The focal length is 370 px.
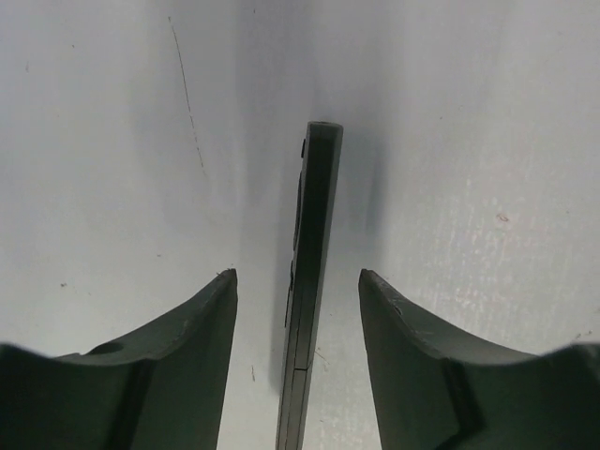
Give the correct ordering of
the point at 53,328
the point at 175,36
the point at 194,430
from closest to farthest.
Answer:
the point at 194,430 → the point at 175,36 → the point at 53,328

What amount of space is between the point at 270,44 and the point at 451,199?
0.10 m

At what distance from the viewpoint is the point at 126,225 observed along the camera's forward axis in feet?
0.59

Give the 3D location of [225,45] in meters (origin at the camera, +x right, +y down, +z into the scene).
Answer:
(-0.032, -0.074, 0.148)

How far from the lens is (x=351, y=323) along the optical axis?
176 mm

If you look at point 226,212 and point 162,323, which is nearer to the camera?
point 162,323

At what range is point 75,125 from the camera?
0.17 meters

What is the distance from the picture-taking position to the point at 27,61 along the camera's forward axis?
16.4 cm

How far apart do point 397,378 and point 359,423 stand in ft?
0.41

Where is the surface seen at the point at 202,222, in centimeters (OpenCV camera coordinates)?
(-4.8, -0.3, 17.3)

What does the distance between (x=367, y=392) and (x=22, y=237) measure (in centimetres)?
19.9

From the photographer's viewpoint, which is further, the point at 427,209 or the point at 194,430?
the point at 427,209

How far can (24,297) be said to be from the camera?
0.675ft

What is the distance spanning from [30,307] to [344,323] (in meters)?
0.18

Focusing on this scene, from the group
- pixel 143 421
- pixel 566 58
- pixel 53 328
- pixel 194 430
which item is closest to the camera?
pixel 143 421

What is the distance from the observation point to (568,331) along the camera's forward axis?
15.9 centimetres

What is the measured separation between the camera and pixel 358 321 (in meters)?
0.17

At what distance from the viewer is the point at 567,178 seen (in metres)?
0.14

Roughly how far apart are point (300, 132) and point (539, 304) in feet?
0.42

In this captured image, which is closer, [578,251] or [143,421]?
[143,421]

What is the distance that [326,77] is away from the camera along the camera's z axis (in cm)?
14.5

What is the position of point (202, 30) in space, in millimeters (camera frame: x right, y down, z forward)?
(-41, -80, 147)

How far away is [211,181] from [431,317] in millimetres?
113
